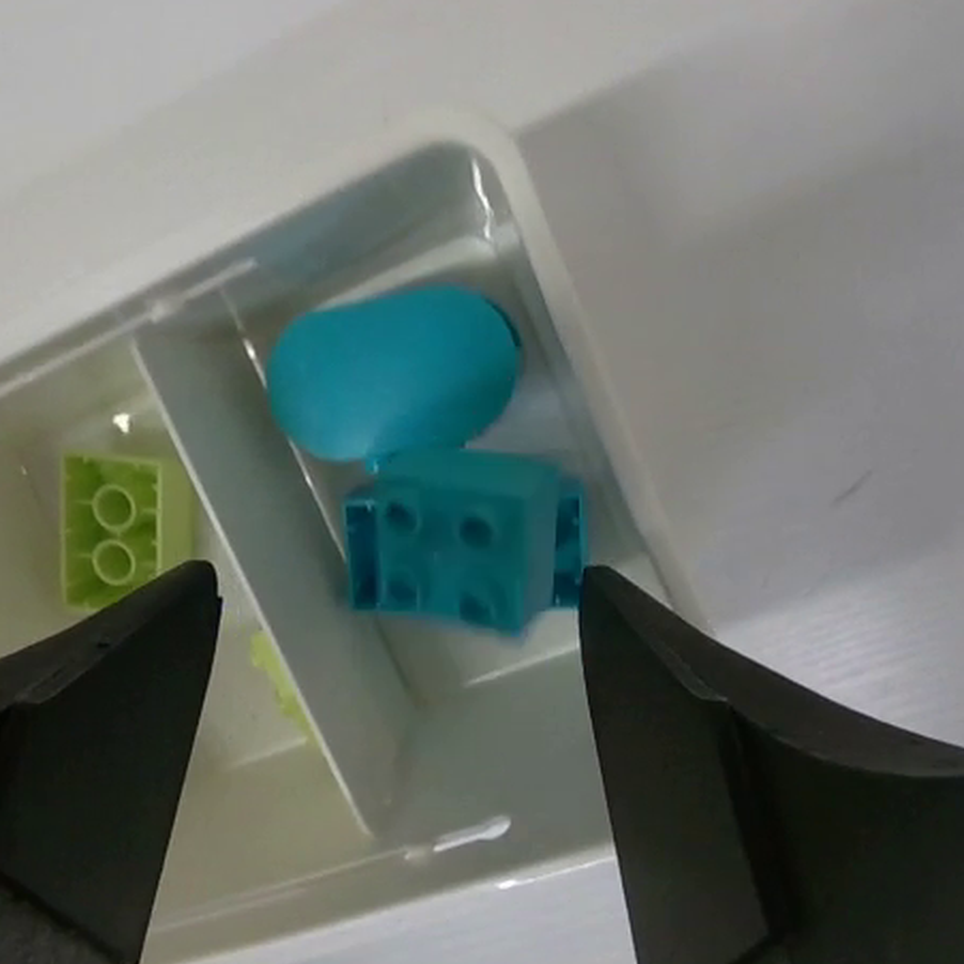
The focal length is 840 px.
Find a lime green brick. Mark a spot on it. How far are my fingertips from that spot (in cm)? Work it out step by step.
Where the fingertips would meet: at (394, 584), depth ~ 14.9 cm
Lime green brick: at (131, 514), depth ~ 23.5 cm
Ahead = object depth - fingertip depth = 23.5 - 14.9 = 8.6 cm
Right of the fingertips ~ -7.7 cm
Down from the fingertips ~ -0.9 cm
Total distance = sqrt(ahead**2 + right**2 + down**2) = sqrt(8.6**2 + (-7.7)**2 + (-0.9)**2) = 11.6 cm
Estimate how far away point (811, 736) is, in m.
0.07
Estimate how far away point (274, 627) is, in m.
0.19
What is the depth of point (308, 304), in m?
0.23
